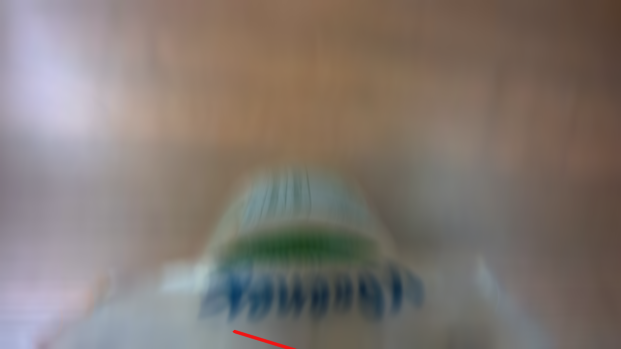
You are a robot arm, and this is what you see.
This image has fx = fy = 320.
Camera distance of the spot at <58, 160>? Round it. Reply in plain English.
The distance from the camera to the spot at <58, 160> comes out to 25 centimeters.

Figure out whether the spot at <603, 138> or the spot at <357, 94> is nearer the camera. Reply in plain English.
Between the spot at <603, 138> and the spot at <357, 94>, the nearer to the camera turns out to be the spot at <357, 94>.

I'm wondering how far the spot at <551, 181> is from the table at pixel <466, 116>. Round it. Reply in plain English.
Going straight from the table at pixel <466, 116> to the spot at <551, 181> covers 14 centimeters.

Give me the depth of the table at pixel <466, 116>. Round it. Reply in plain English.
From where the picture was taken, the table at pixel <466, 116> is about 33 centimeters away.

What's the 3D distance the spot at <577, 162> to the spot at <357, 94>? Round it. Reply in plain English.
distance from the spot at <577, 162> to the spot at <357, 94> is roughly 28 centimeters

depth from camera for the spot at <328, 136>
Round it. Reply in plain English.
The estimated depth of the spot at <328, 136> from the camera is 30 centimeters.

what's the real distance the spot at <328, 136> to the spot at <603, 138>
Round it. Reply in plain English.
The distance of the spot at <328, 136> from the spot at <603, 138> is about 33 centimeters.

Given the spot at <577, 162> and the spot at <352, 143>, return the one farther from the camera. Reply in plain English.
Comparing the spot at <352, 143> and the spot at <577, 162>, the more distant object is the spot at <577, 162>.

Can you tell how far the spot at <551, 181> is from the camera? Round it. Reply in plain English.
As far as I can tell, the spot at <551, 181> is 36 centimeters from the camera.

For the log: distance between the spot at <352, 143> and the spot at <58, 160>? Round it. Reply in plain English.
As the crow flies, the spot at <352, 143> to the spot at <58, 160> is 25 centimeters.

